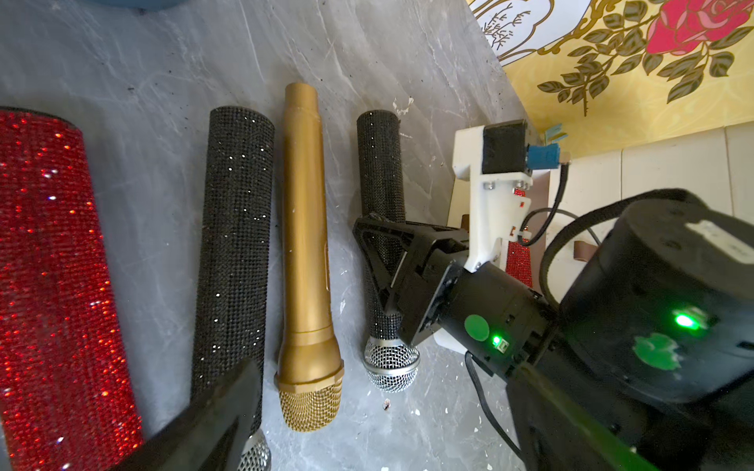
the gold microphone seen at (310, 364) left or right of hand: left
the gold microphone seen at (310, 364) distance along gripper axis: 5.8 cm
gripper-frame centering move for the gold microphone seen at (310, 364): 4.6 cm left, 6.9 cm down
